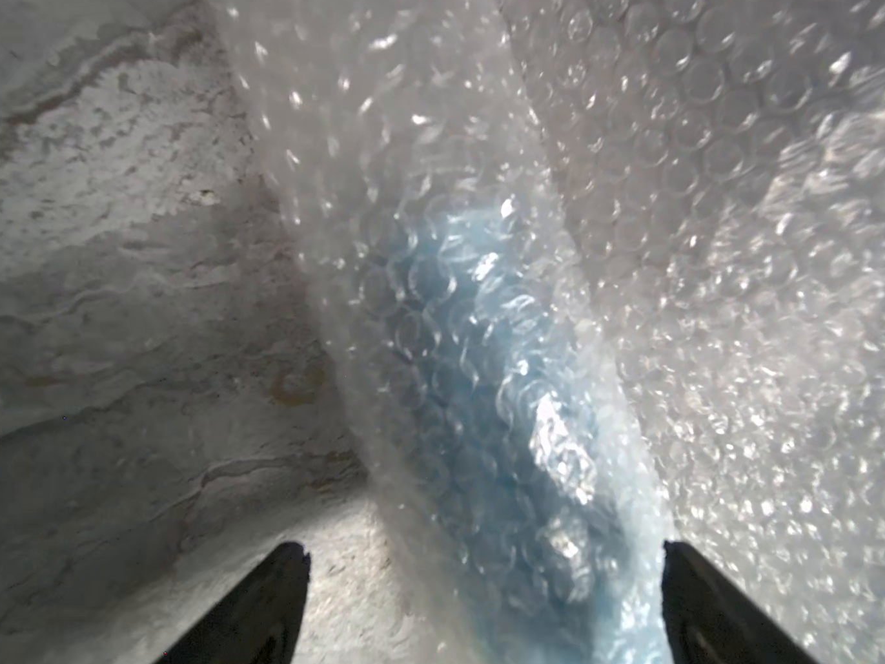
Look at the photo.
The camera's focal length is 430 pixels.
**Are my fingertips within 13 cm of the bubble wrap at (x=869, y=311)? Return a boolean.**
True

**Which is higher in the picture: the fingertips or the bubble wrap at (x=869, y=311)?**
The bubble wrap at (x=869, y=311)

